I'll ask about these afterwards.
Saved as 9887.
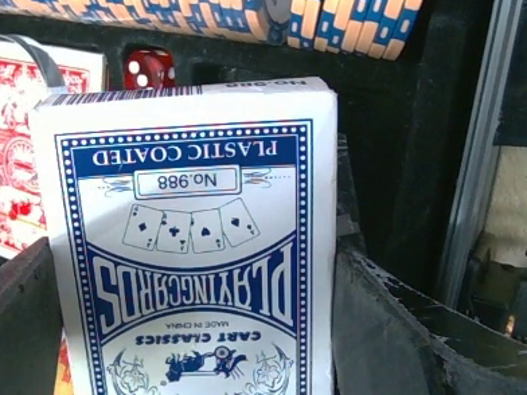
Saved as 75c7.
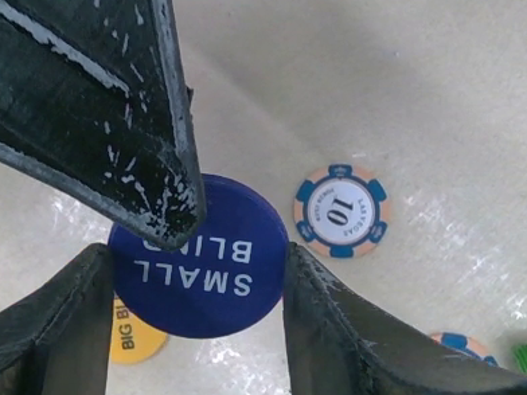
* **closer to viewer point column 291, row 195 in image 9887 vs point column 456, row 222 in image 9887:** point column 291, row 195 in image 9887
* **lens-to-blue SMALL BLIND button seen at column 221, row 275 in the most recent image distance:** 5.9 inches
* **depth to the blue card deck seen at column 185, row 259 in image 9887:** 4.1 inches
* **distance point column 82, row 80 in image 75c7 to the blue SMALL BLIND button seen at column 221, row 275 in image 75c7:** 2.5 inches
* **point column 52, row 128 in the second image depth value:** 4.3 inches
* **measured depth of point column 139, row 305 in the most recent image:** 5.9 inches
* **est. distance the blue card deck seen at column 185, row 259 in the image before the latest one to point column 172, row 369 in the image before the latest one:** 0.9 inches
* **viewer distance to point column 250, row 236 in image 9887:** 4.1 inches
